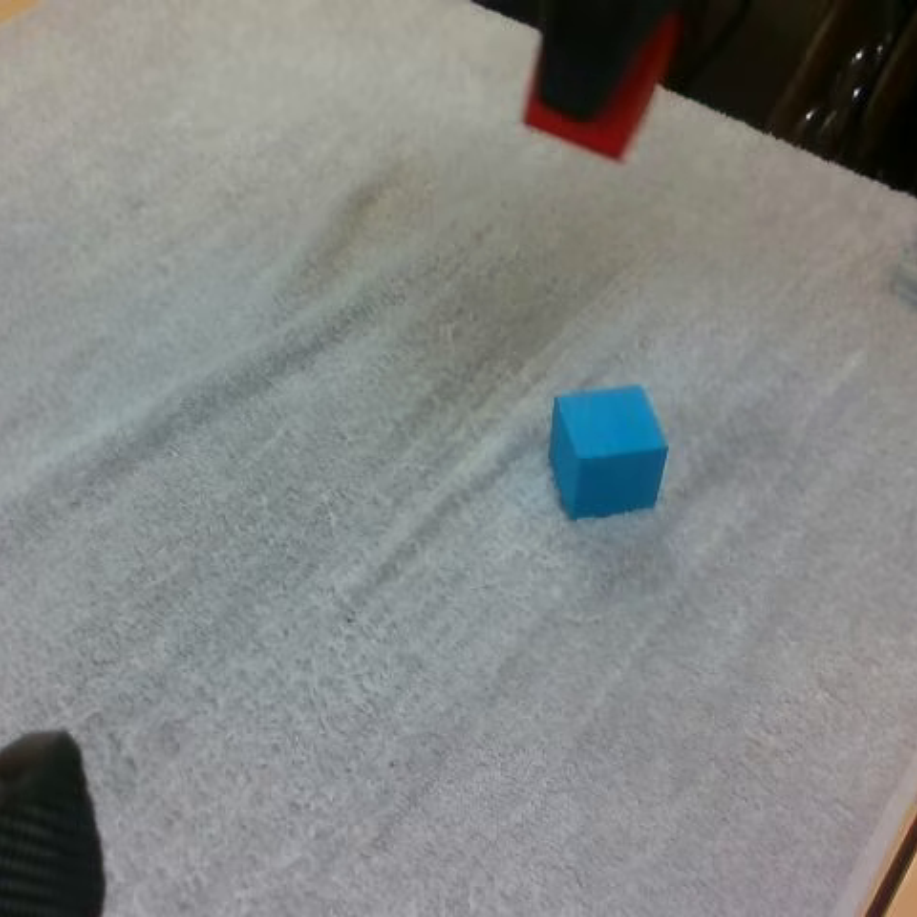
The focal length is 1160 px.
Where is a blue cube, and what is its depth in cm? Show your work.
Location: (606, 440)
Endpoints: (602, 390), (615, 513)
Apparent size = √((615 − 602)² + (513 − 390)²) = 124 px
Actual size ≈ 5.4 cm
Depth = focal length × actual size / apparent size = 1160 × 5.4 / 124 = 50.5 cm
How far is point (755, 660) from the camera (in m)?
0.47
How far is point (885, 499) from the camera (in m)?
0.52
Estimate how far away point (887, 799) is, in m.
0.43
